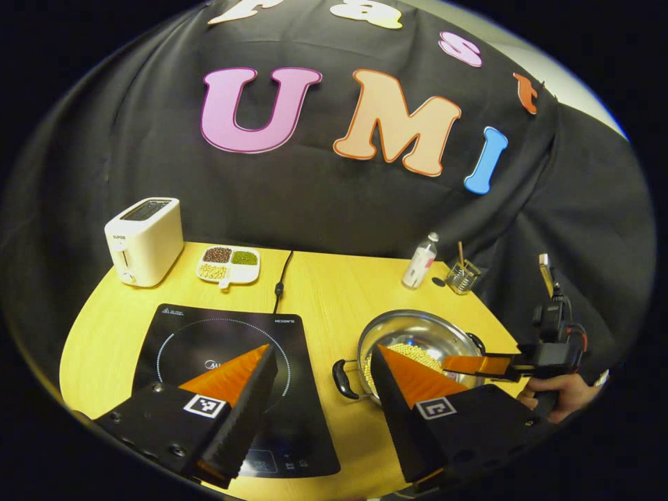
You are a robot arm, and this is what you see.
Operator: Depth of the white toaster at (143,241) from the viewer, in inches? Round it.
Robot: 12 in.
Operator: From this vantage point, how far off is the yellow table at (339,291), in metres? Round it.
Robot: 0.53 m.
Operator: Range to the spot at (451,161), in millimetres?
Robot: 548 mm.
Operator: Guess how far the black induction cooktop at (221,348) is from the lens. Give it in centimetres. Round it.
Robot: 26 cm.
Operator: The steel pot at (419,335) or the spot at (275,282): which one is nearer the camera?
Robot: The steel pot at (419,335).
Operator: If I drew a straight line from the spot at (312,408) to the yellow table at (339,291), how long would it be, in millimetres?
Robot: 337 mm.
